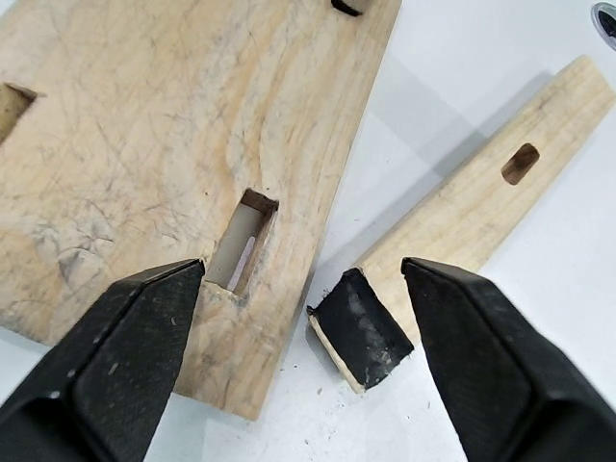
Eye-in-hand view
More than 0.2m between the camera and pixel column 117, row 109? (Y/N) Answer: N.
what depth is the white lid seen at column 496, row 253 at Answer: I don't see any white lid in this image.
